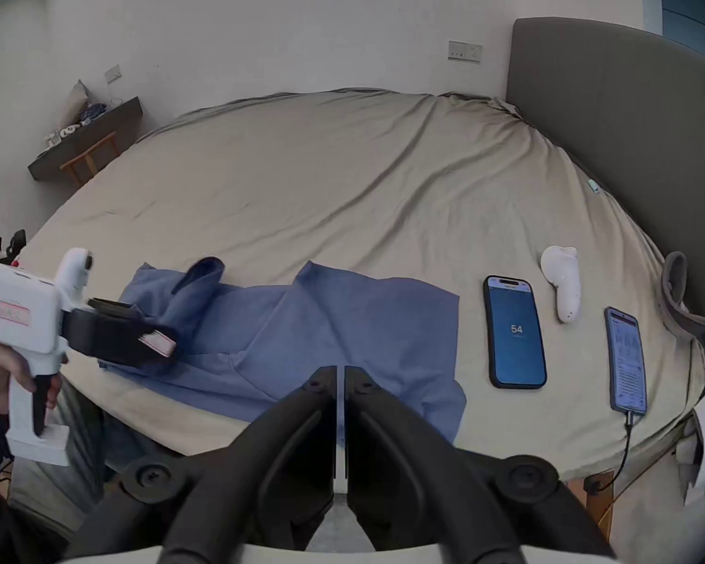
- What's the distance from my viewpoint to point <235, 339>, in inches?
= 10
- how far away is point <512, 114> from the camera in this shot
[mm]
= 921
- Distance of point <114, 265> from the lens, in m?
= 0.37
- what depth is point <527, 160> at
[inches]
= 23
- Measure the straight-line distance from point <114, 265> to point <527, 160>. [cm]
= 102
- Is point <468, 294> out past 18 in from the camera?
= Nope
